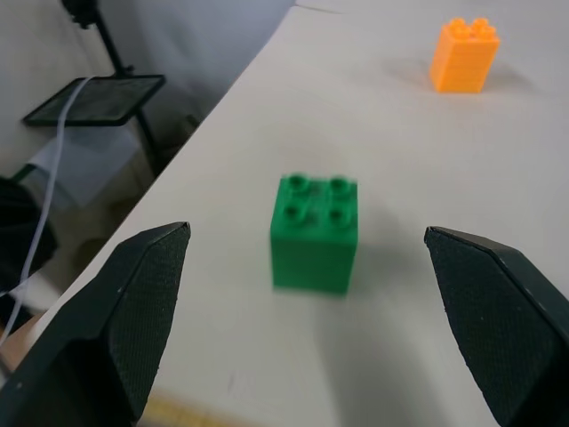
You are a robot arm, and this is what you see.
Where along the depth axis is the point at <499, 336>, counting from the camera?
7.0 cm
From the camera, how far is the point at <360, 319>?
13.6 cm
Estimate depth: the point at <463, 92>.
25.2 cm
